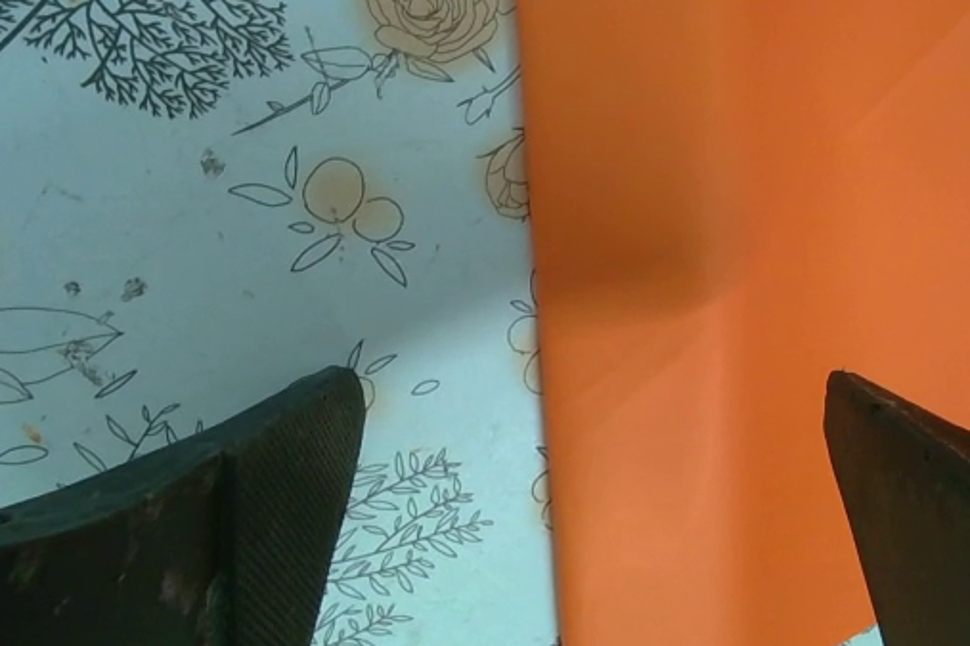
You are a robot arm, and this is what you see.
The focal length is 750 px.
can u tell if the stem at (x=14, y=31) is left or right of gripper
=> Left
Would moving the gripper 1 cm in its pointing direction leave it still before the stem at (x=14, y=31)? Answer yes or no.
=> Yes
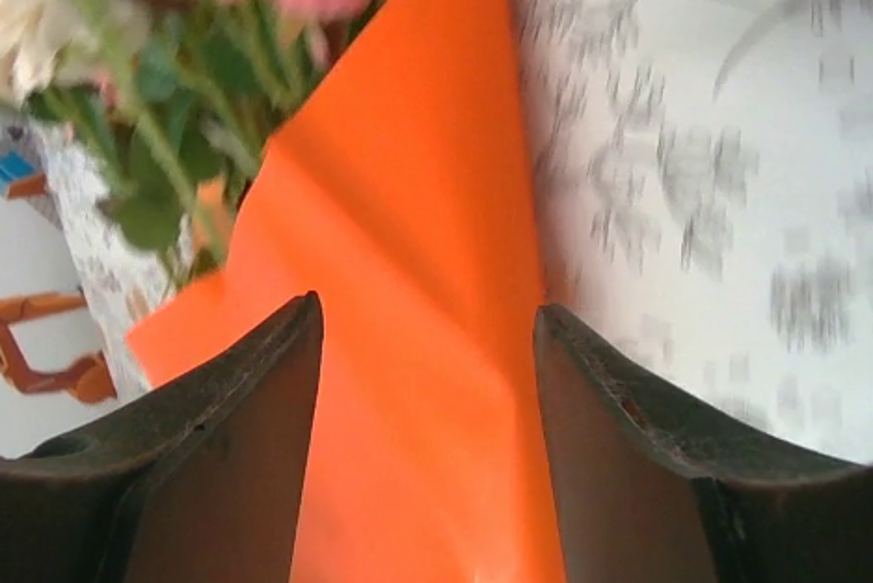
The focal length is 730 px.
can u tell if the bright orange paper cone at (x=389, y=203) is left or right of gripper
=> Left
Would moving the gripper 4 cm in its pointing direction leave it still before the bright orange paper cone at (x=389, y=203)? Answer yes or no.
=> Yes
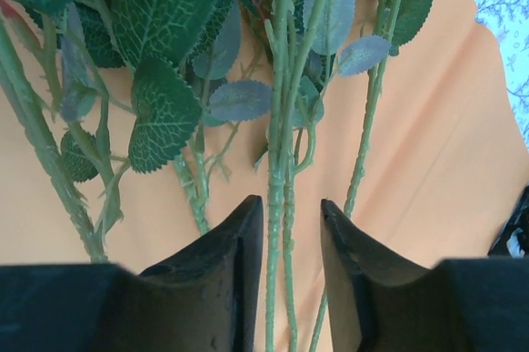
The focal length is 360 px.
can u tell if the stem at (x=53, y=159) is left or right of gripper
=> Left
